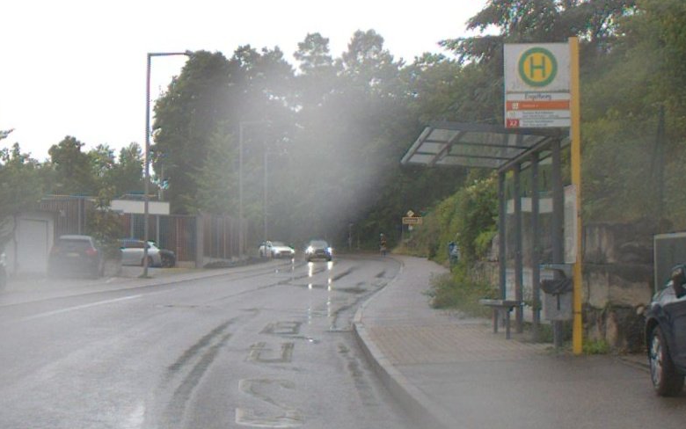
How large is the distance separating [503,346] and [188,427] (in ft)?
21.3

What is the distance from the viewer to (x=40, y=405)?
12.5 metres

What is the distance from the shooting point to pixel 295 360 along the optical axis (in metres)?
17.9

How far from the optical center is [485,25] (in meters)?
57.1

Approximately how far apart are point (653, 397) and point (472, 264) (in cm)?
2291

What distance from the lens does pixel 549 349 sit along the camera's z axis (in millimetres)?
16506

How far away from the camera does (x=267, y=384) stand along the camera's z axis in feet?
49.3

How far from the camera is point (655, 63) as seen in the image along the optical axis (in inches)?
760

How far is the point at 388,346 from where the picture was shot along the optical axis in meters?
18.0

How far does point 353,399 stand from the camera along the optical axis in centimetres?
1366

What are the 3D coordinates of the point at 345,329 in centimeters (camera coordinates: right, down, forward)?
(2, 190, 2482)

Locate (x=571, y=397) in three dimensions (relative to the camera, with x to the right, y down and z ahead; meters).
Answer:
(1.84, 1.43, 11.91)

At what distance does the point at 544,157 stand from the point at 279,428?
9.26m

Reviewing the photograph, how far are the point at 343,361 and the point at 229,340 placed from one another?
3353mm

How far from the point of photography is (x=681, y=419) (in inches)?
417

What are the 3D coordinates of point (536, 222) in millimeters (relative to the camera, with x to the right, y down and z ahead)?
(2436, 103, 18535)
